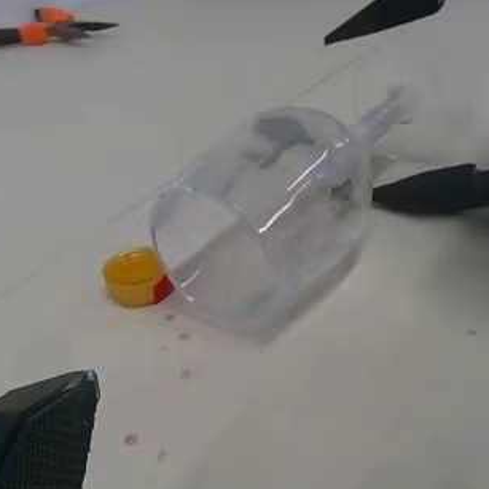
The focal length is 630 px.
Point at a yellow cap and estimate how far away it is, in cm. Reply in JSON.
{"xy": [137, 281], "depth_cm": 26.5}
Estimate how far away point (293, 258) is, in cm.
25.2
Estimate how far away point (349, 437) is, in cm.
20.8
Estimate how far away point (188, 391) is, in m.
0.231
